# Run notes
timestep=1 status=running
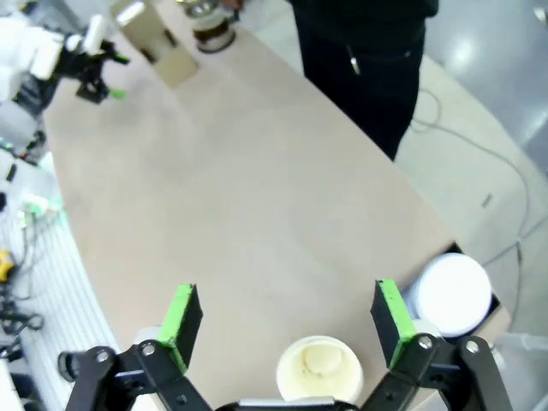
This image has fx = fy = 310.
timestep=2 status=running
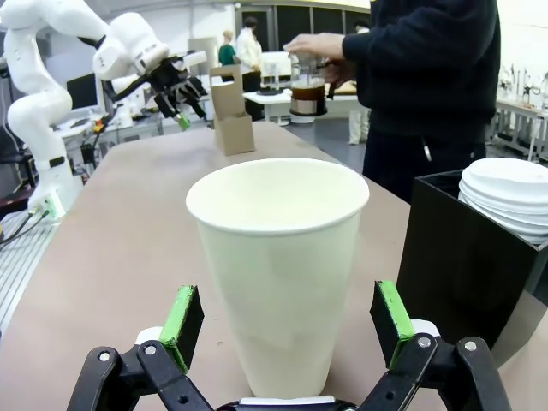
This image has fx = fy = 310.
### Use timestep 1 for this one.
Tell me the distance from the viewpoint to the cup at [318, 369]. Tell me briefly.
Roughly 35.3 centimeters from the viewpoint.

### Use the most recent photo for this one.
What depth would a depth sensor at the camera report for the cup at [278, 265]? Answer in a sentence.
The cup at [278, 265] sits about 12.3 centimeters away.

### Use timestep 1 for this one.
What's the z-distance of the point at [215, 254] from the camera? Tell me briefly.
About 53.0 centimeters.

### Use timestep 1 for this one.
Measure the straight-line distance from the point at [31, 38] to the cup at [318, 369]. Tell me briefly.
About 68.9 centimeters apart.

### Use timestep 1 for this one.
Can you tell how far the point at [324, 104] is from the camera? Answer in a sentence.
I'd say 58.2 centimeters.

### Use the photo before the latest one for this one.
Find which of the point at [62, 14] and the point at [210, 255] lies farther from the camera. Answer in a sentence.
The point at [62, 14] is further away.

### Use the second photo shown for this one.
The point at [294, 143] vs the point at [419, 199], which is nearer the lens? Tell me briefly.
The point at [419, 199], I think.

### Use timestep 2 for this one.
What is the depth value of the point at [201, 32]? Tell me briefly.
Close to 549.7 centimeters.

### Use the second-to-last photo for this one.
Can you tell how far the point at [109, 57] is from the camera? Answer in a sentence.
It's about 54.8 centimeters away.

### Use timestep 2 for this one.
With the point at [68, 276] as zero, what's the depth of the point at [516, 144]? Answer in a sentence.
The gap is 344.3 centimeters.

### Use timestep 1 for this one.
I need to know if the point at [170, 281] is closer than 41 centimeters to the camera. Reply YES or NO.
NO

